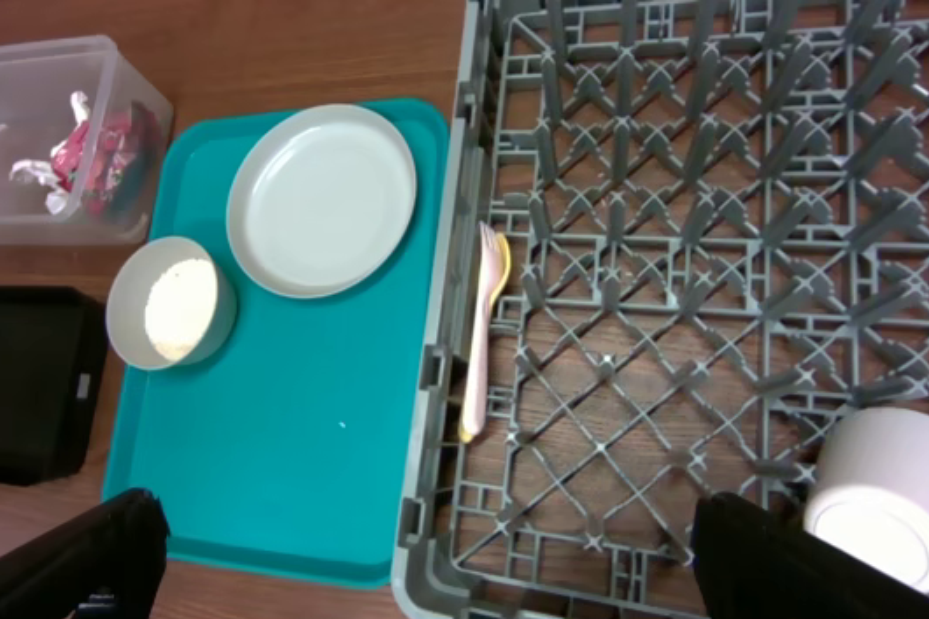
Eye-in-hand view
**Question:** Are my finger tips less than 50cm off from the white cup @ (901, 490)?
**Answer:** yes

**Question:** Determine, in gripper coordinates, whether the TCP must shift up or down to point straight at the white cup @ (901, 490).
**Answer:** down

